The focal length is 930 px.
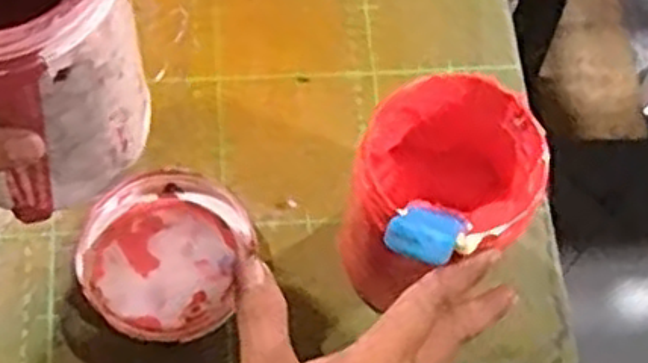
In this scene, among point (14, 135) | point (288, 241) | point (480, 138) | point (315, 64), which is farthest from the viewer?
point (315, 64)

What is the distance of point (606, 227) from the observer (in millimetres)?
1518

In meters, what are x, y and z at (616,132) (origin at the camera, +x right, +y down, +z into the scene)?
(0.419, -0.071, 1.356)

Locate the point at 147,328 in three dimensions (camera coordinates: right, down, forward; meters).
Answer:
(-0.096, 0.080, 0.504)

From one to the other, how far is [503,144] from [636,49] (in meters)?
0.975

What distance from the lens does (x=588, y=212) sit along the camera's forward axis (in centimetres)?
150.8

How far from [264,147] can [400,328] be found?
0.200 meters

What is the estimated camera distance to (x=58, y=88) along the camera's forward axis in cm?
34.8

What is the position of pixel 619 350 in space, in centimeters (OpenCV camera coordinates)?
(46.1, 26.3, 147.7)

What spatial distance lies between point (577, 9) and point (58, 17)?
1.199 meters

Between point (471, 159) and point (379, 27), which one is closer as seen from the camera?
point (471, 159)

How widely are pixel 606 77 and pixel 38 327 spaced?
1.049 metres

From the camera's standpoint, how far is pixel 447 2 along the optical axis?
2.054 ft

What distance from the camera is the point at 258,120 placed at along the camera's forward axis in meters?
0.577

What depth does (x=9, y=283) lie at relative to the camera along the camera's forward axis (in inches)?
20.90

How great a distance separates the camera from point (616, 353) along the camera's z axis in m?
1.476

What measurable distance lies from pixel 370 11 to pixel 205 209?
0.608 ft

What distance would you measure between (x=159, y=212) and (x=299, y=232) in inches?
3.29

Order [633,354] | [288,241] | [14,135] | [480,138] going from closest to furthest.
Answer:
[14,135], [480,138], [288,241], [633,354]

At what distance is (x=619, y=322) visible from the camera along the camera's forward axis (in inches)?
58.73

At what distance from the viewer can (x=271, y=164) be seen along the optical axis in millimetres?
569

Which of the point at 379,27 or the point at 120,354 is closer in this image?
the point at 120,354

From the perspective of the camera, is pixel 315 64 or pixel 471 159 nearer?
pixel 471 159
